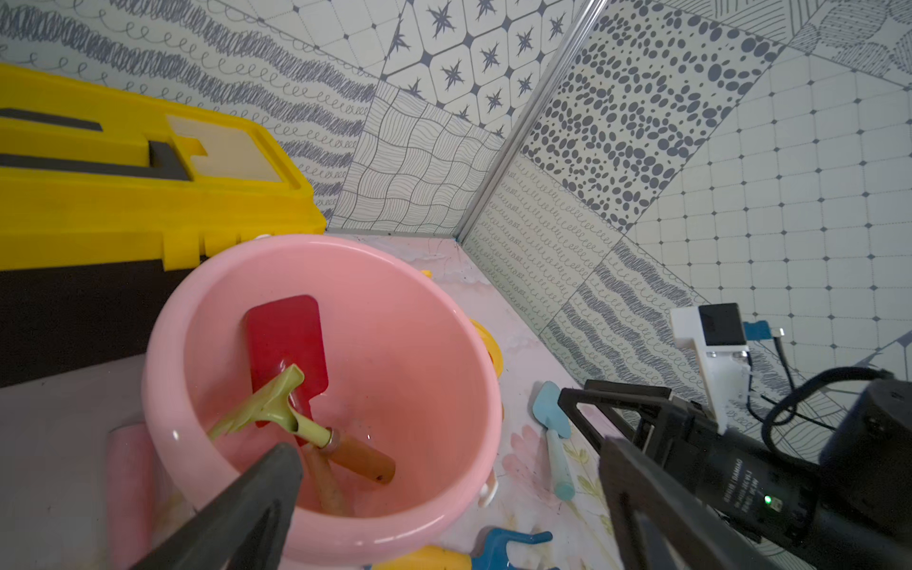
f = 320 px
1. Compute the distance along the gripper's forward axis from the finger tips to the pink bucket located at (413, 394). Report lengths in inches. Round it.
7 inches.
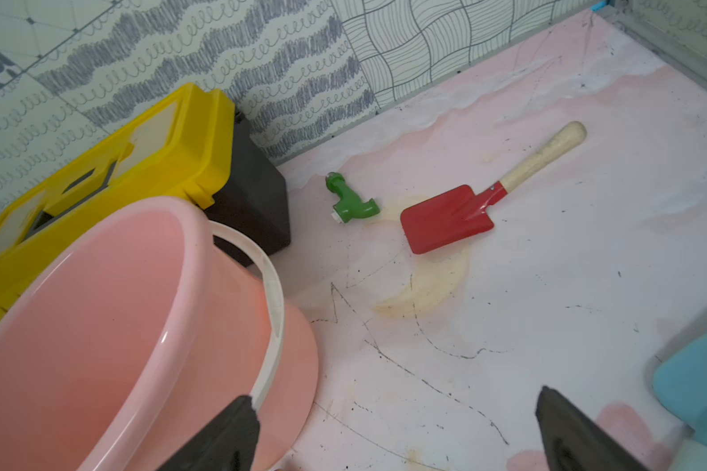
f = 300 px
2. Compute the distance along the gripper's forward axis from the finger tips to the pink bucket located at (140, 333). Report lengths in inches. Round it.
6 inches.
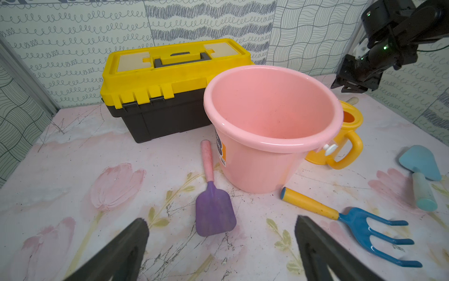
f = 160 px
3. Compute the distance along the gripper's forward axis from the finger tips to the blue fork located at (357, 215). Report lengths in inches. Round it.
6 inches.
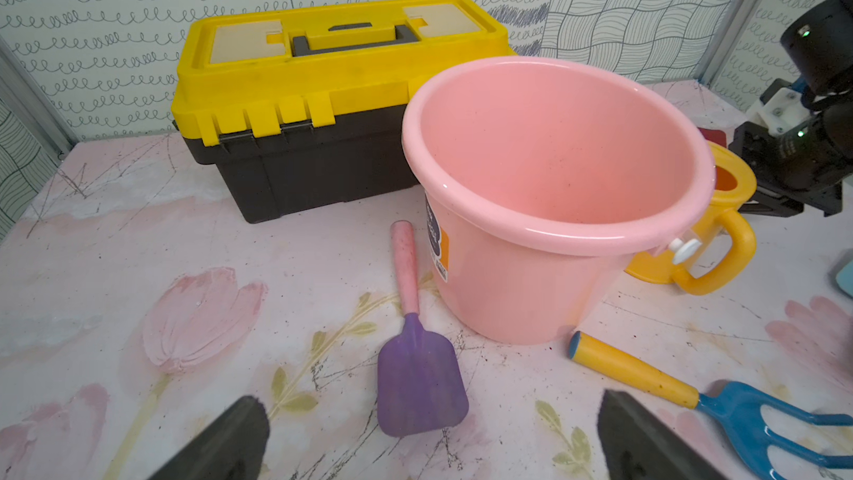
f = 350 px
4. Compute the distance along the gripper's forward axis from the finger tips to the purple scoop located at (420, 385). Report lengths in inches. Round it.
6 inches.
